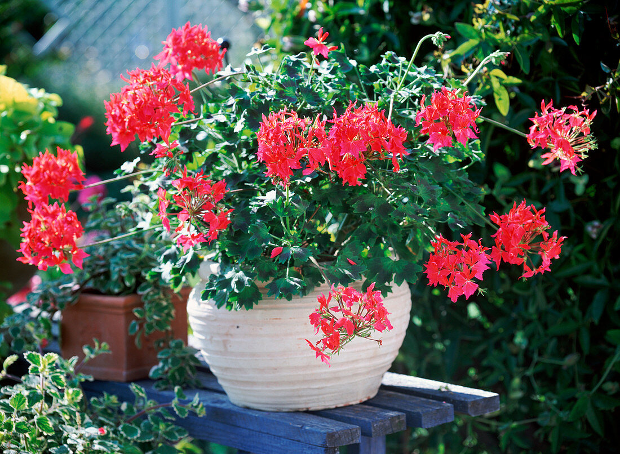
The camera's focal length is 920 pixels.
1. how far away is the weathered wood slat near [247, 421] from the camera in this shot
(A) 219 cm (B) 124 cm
(B) 124 cm
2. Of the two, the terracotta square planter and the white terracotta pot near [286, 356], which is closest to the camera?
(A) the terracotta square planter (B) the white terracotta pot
(B) the white terracotta pot
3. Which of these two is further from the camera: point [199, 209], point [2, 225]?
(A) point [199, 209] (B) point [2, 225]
(B) point [2, 225]
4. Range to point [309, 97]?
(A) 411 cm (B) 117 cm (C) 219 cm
(B) 117 cm
